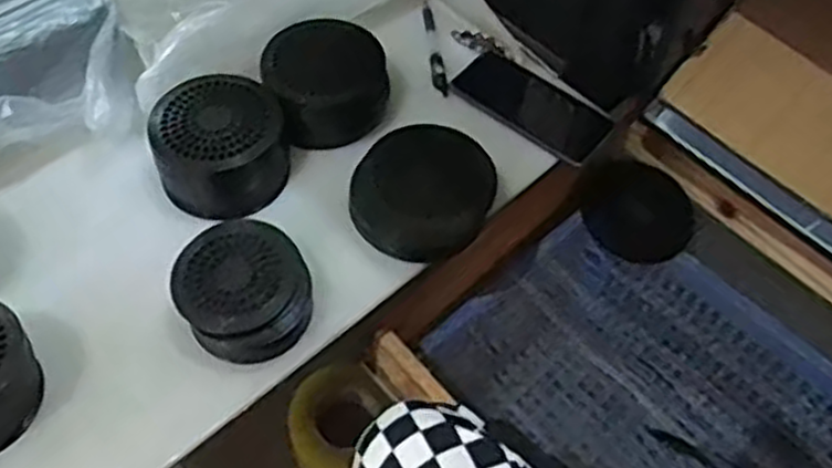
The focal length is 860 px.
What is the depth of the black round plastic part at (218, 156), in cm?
80.7
